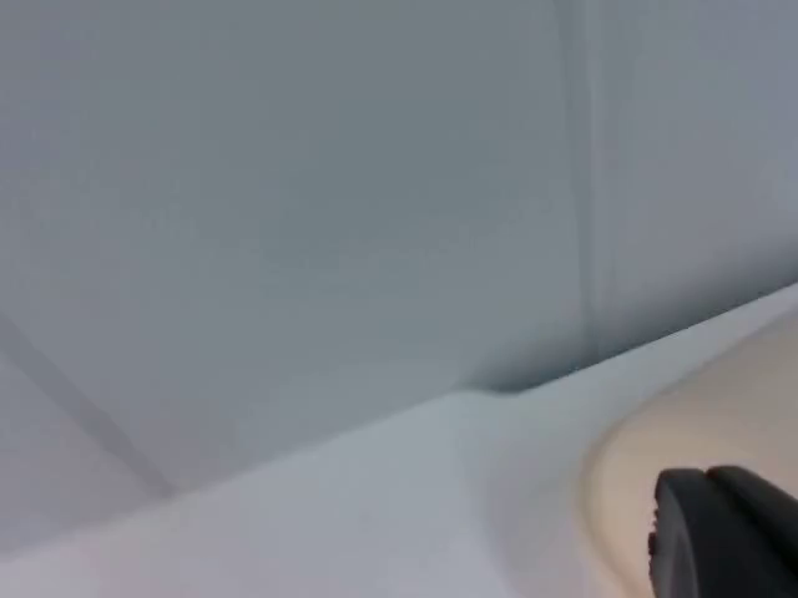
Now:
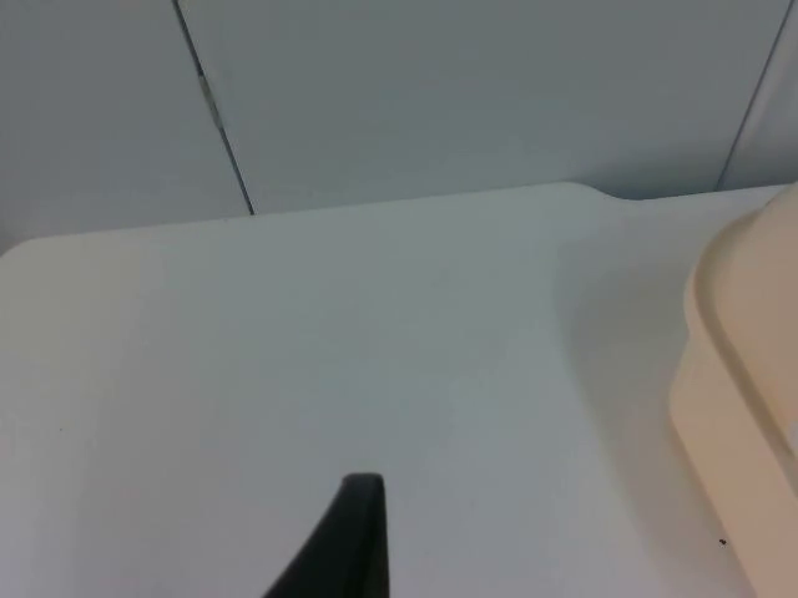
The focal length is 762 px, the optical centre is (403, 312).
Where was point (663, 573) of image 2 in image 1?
out of view
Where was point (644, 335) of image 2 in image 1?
[549, 525]
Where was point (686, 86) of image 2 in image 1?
[515, 285]
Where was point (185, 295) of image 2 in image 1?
out of view
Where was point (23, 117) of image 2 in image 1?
out of view
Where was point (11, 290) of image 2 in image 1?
out of view
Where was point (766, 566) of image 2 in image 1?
out of view
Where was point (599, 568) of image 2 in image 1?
out of view
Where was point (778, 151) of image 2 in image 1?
[620, 303]
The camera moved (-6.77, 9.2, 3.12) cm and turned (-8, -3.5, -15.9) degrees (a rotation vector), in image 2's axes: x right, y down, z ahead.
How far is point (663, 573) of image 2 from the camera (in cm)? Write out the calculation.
Same point in image 1: out of view, so can't triangulate
Estimated depth ~ 46.4 cm
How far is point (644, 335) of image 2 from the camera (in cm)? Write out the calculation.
Same point in image 1: (549, 525)
Lens distortion: small
With the camera's turn undone = (549, 525) rotated by (8, 3.5, 15.9) degrees = (543, 454)
Disparity in y = 454 - 335 = 119 px
Pixels from centre = 454 - 312 = 142 px
Depth = (focal length * move down - pixels from centre * move ahead) / disparity = (762 * 9.2 - 142 * 3.12) / 119 = (7010.4 - 443.04) / 119 = 6567.36 / 119 = 55.2 cm
